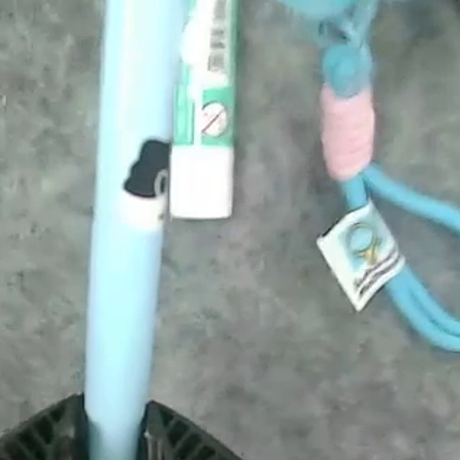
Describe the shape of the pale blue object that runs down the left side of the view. It is long, straight and rod-like.
I'm wondering how far the green-and-white glue stick at (x=207, y=91) is from the pink bead at (x=345, y=128). I need it in mm. Reply in plain English. I get 45 mm.
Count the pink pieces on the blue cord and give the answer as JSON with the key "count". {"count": 1}
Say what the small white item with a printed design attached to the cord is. It is a small fabric-like tag or label.
